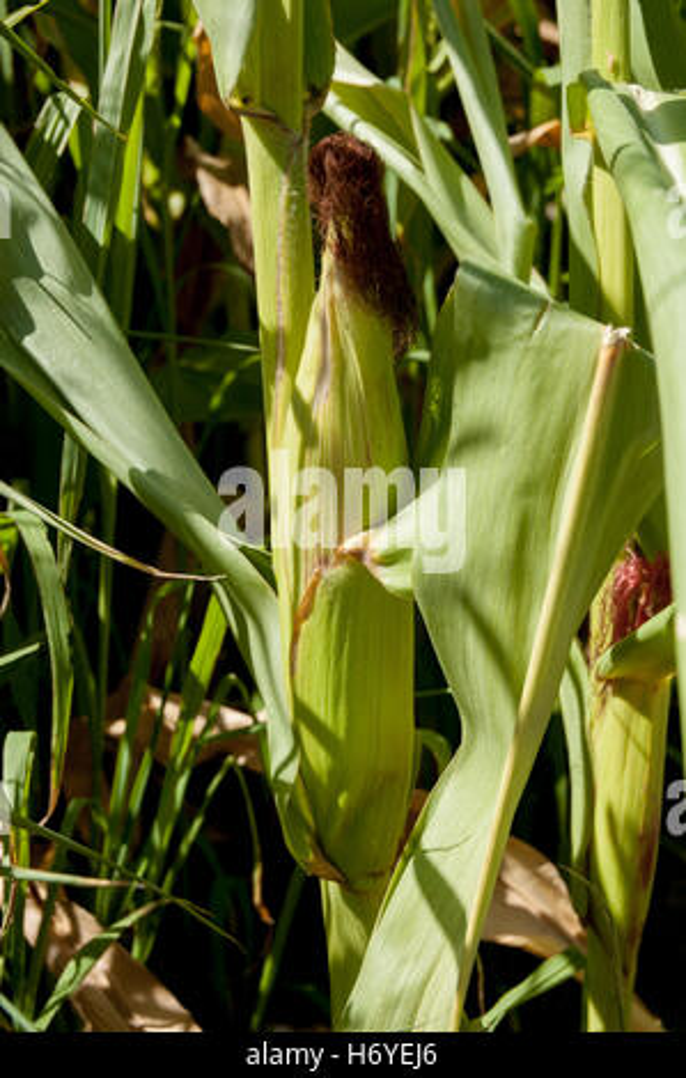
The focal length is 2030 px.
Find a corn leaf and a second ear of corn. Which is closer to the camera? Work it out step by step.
Corn leaf: pixel (503, 604), depth ~ 73.9 cm
Second ear of corn: pixel (622, 780), depth ~ 86.8 cm
Comparison: 73.9 < 86.8
Closer: corn leaf
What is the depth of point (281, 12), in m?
0.758
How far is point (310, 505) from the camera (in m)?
0.789
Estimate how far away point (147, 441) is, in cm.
79.6
